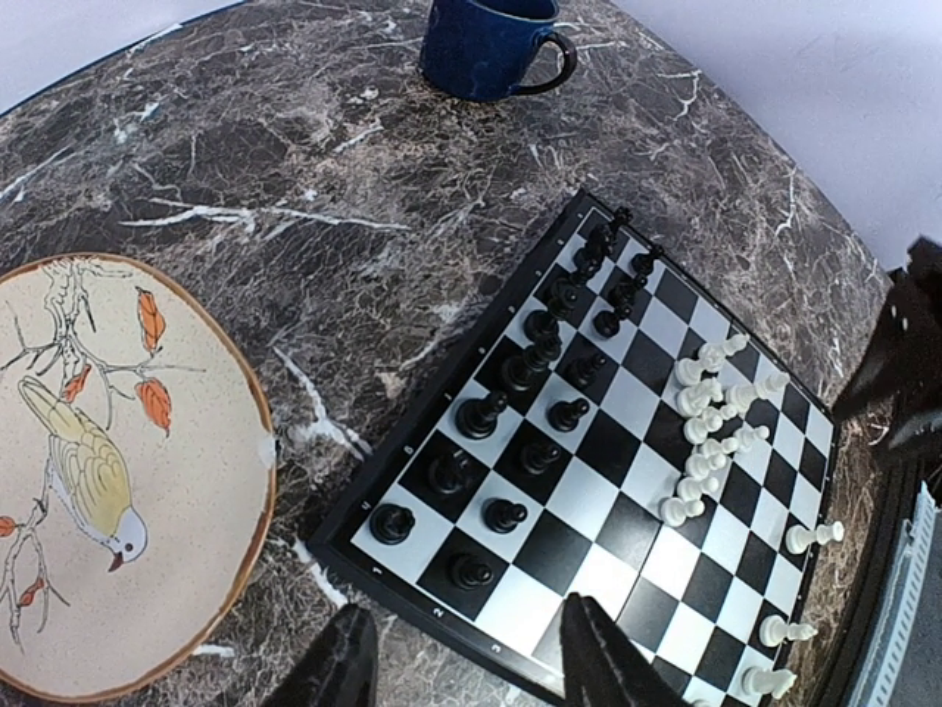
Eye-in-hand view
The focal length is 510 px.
sideways and vertical correction to aim the gripper at the dark blue mug? In cm, please.
Answer:
1.0 cm right and 16.0 cm up
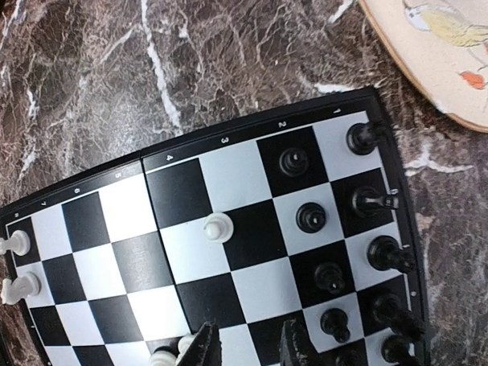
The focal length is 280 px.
sideways and vertical correction to aim the gripper at the chessboard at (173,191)? In cm, please.
Answer:
4.2 cm left and 2.6 cm up
